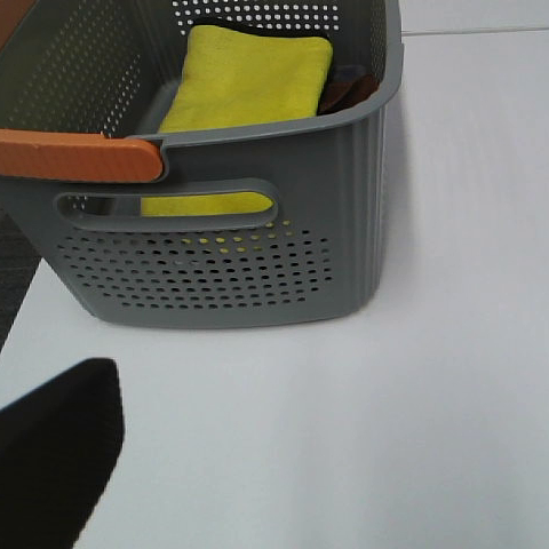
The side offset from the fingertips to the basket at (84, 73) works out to 18.9 cm to the left.
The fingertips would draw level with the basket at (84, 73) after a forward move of 33.5 cm.
